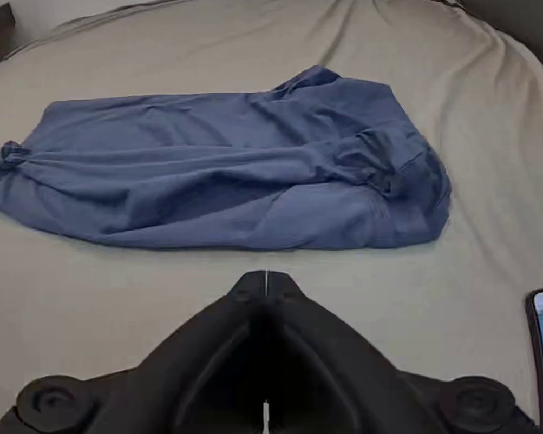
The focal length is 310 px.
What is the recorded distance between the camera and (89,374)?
0.218 meters

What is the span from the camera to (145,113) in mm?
462

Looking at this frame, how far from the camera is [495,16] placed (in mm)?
642

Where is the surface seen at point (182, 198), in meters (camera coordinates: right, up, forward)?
(-0.091, 0.017, 0.307)

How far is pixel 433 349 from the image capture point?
216 millimetres

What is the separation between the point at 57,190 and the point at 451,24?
101.9cm

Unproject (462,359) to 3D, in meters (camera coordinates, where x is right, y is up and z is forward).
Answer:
(0.150, -0.123, 0.206)

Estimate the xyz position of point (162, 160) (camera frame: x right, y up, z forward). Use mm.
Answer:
(-138, 67, 369)

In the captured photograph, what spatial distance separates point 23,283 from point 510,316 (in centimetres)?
48.3

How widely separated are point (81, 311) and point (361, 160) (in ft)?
1.035

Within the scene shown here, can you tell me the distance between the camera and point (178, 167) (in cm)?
34.6

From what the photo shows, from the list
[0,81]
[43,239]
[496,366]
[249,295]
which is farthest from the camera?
[0,81]

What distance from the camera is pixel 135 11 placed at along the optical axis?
1.031 m

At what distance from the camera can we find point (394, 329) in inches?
9.14

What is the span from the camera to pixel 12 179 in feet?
1.195

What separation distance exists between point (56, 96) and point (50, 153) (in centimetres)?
27.7

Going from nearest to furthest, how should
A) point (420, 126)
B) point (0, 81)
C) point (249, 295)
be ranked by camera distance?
1. point (249, 295)
2. point (420, 126)
3. point (0, 81)

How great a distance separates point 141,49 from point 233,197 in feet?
2.100

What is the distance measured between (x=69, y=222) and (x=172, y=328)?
0.609ft

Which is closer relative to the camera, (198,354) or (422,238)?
(198,354)

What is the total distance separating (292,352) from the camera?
0.084 meters

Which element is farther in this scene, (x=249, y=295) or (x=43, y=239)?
(x=43, y=239)

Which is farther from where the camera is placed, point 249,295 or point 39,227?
point 39,227
